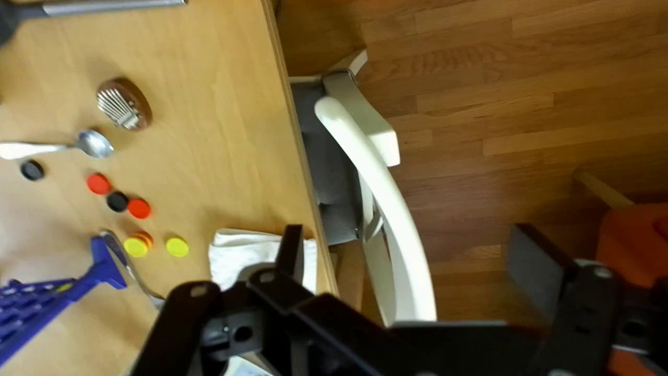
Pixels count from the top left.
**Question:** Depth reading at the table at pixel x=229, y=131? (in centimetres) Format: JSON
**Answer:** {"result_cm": 51}

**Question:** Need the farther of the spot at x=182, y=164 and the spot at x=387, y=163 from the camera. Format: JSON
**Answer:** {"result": "spot at x=182, y=164"}

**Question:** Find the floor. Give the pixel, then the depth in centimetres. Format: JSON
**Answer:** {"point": [495, 105], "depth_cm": 119}

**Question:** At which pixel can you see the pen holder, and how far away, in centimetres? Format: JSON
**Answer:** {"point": null, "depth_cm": null}

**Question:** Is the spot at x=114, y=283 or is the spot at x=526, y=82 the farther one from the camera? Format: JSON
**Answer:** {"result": "spot at x=526, y=82"}

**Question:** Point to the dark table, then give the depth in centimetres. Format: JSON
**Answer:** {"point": null, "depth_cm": null}

